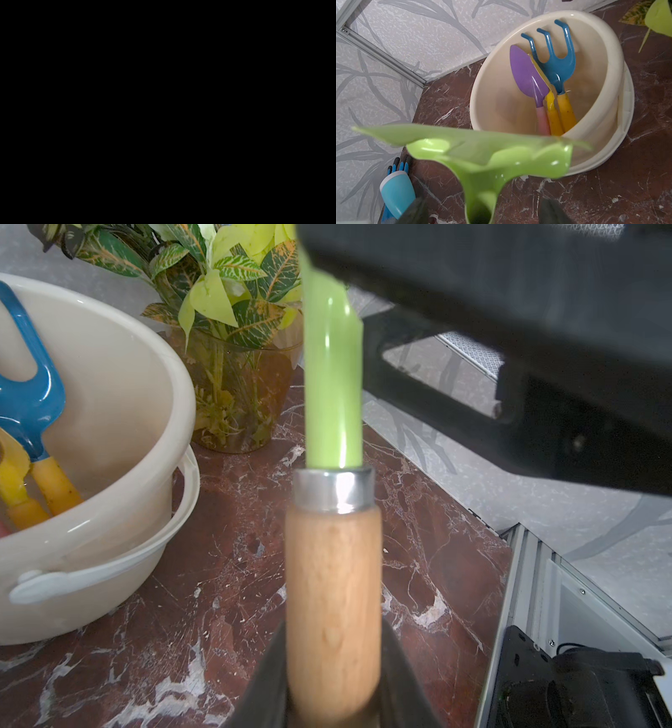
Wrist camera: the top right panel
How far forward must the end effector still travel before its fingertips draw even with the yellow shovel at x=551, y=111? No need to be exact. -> About 24 centimetres along the axis.
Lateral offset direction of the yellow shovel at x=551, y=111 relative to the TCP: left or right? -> For the yellow shovel at x=551, y=111, it's right.
